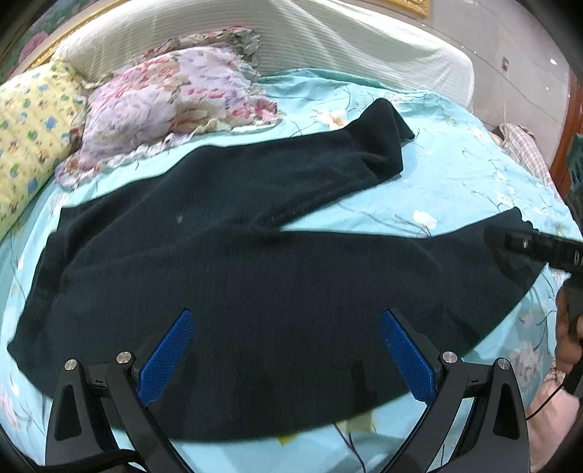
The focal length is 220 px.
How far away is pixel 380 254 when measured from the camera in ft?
0.607

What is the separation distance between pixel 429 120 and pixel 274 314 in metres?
0.652

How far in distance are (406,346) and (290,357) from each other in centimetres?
7.7

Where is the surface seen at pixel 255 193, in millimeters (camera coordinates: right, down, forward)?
(-33, -55, 232)

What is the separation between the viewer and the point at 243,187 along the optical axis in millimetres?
239

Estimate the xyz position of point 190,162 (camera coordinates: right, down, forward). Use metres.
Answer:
(-0.117, -0.100, 0.242)

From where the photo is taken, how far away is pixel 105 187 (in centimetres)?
26.1

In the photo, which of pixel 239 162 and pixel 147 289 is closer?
pixel 147 289

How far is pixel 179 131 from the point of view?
33.5cm

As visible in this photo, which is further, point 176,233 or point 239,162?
point 239,162

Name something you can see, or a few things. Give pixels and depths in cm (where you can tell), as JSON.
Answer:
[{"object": "yellow patterned pillow", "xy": [28, 134]}, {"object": "checked cloth", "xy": [525, 145]}, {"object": "purple floral pillow", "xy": [171, 106], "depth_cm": 30.4}, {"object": "light blue floral bedsheet", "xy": [455, 174], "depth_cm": 29.0}]

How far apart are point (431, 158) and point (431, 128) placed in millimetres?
190

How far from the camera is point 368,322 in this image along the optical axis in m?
0.147

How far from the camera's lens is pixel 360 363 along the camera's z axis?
5.06 inches

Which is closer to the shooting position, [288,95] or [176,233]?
[176,233]

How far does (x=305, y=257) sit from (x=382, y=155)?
0.196 m

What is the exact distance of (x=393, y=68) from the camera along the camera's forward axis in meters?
0.456

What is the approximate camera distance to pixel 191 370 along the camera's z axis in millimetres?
120
